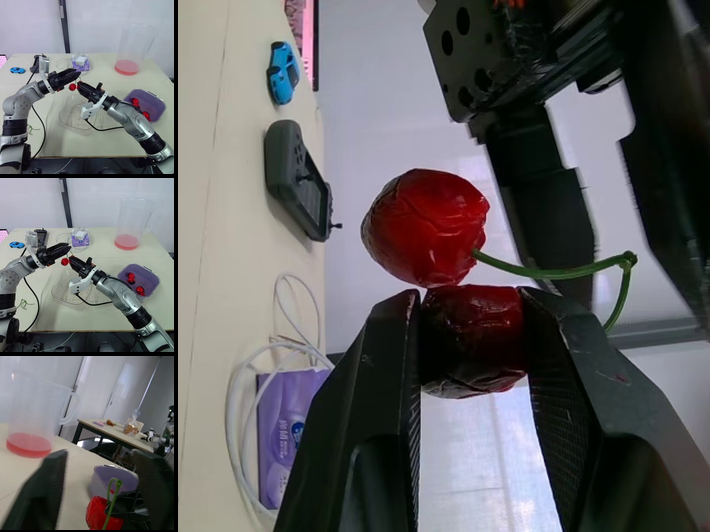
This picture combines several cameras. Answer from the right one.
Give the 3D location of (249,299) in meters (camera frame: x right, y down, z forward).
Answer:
(-0.178, 0.031, 0.388)

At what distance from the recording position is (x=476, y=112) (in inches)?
4.65

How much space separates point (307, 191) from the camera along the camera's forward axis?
0.533 metres

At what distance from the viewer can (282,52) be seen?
21.08 inches

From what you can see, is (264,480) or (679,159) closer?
(679,159)

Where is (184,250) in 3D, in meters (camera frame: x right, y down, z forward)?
(-0.178, -0.010, 0.288)

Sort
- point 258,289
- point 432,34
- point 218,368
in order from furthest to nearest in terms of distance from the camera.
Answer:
point 258,289 > point 218,368 > point 432,34

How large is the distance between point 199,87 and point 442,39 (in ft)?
1.008

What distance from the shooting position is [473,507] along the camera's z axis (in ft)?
2.255

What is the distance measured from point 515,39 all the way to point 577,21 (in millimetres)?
13

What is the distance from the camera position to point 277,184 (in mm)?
461

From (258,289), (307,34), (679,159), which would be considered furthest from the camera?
(307,34)

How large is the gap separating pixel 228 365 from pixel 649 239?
331 millimetres

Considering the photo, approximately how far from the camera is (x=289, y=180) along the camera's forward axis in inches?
18.14

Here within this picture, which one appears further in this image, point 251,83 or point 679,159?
point 251,83

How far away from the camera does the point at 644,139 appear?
0.294 ft

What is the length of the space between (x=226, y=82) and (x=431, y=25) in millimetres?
350

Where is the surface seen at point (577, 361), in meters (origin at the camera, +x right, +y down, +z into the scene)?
(0.020, 0.015, 0.067)

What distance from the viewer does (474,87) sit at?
0.110 meters

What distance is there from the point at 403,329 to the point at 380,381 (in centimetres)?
1.7

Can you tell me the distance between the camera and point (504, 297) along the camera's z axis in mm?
91

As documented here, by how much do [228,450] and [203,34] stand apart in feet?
1.106

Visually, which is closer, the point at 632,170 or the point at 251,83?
the point at 632,170
